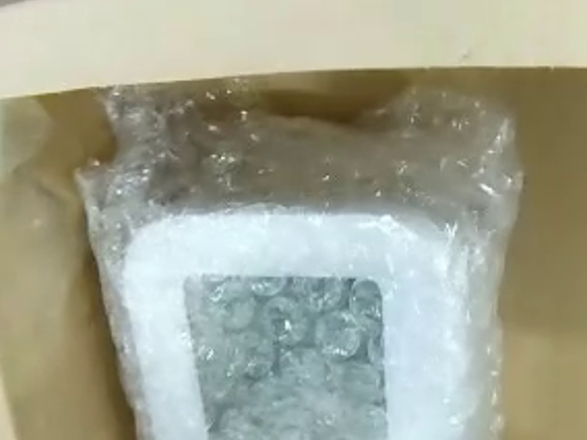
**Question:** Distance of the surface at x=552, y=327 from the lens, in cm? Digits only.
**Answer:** 18.8

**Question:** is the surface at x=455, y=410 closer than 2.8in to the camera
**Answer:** No.

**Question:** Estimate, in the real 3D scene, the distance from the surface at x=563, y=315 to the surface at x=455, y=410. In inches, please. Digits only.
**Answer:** 2.3

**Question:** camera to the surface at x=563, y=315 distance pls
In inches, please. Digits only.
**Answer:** 7.3

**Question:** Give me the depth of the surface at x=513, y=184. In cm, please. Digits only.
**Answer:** 14.8

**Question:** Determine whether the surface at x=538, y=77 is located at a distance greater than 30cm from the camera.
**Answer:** No.

